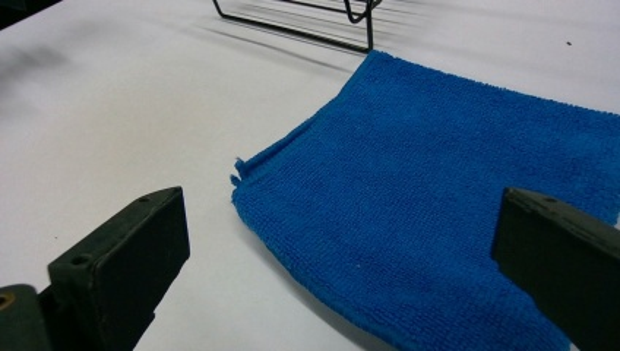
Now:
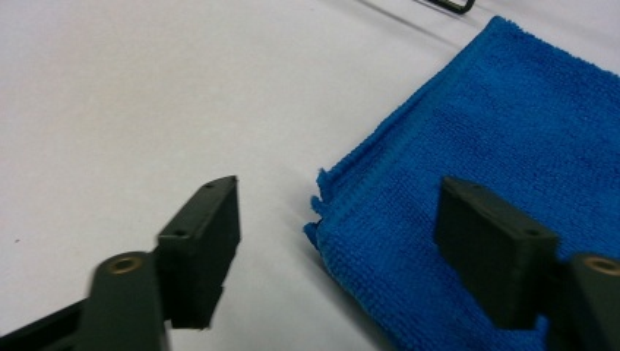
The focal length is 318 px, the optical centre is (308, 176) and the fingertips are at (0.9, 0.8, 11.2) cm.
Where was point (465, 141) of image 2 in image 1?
[346, 132]
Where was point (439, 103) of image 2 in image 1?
[330, 111]
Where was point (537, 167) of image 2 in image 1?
[396, 142]
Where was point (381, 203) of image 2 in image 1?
[279, 176]
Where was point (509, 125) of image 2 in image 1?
[380, 118]
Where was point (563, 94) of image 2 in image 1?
[421, 93]
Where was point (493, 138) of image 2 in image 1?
[365, 127]
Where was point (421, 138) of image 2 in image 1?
[316, 134]
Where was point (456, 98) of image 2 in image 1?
[342, 106]
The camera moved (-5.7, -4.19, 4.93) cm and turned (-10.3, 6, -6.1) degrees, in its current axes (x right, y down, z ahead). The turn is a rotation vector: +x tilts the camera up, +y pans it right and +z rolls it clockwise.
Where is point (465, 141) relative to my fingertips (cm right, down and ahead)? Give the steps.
Match in image 1: (346, 132)
Lens distortion: small
Corrected for the turn = (346, 132) rotated by (10.3, -6, 6.1) degrees = (321, 75)
Disparity in x = 321 - 465 = -144 px
Pixels from centre = 321 - 308 = 13 px
Depth = (focal length * move right - pixels from centre * move ahead) / disparity = (318 * (-5.7) - 13 * 4.93) / (-144) = (-1812.6 - 64.09) / (-144) = -1876.69 / (-144) = 13.0 cm
Right of the camera = (x - centre x) * depth / focal length = (465 - 308) * 13.0 / 318 = 6.4 cm
Down from the camera = (y - centre y) * depth / focal length = (141 - 176) * 13.0 / 318 = -1.4 cm
From the fingertips = (right, down, depth) - fingertips = (6.4, -1.4, 13.0) - (0.9, 0.8, 11.2) = (5.5, -2.2, 1.8) cm
Between the fingers? no
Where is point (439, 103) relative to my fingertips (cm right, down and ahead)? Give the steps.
Match in image 1: (330, 111)
Lens distortion: small
Corrected for the turn = (330, 111) rotated by (10.3, -6, 6.1) degrees = (307, 50)
Disparity in x = 307 - 439 = -132 px
Pixels from centre = 307 - 308 = -1 px
Depth = (focal length * move right - pixels from centre * move ahead) / disparity = (318 * (-5.7) - (-1) * 4.93) / (-132) = (-1812.6 - (-4.93)) / (-132) = -1807.67 / (-132) = 13.7 cm
Right of the camera = (x - centre x) * depth / focal length = (439 - 308) * 13.7 / 318 = 5.6 cm
Down from the camera = (y - centre y) * depth / focal length = (103 - 176) * 13.7 / 318 = -3.1 cm
From the fingertips = (right, down, depth) - fingertips = (5.6, -3.1, 13.7) - (0.9, 0.8, 11.2) = (4.7, -3.9, 2.5) cm
Between the fingers? no
